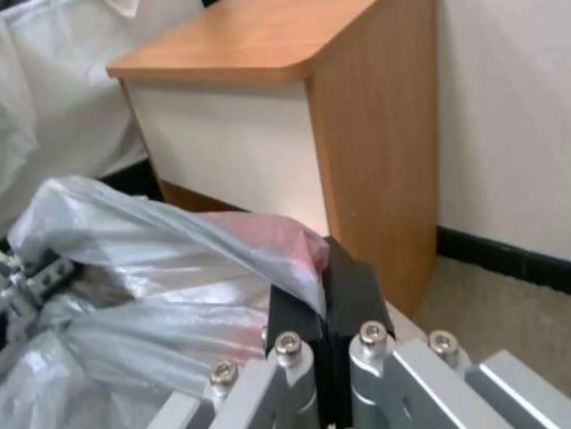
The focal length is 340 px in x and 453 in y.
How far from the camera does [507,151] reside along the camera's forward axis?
20.21 inches

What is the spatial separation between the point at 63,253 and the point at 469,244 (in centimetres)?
63.3

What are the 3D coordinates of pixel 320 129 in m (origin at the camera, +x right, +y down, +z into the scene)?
(0.033, -0.060, 0.321)

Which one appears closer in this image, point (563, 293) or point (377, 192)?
point (377, 192)

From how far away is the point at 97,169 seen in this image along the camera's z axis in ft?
1.89

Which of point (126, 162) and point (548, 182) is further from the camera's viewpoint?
point (126, 162)

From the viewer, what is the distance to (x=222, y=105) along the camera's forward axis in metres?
0.38

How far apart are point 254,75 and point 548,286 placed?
56.5 centimetres

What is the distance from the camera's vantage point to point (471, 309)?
579 mm

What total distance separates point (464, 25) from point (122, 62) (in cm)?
48.9

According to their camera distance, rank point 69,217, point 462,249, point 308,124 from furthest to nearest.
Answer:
point 462,249, point 308,124, point 69,217

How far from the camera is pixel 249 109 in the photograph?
0.35 meters

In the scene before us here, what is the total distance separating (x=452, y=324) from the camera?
1.886 feet

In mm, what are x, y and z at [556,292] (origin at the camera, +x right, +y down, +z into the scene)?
(452, 97, 549)

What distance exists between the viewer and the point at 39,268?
20.7 centimetres

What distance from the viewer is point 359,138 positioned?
0.38 meters

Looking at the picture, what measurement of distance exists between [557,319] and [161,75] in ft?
2.09

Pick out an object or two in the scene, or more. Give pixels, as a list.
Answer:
- bag (173, 255)
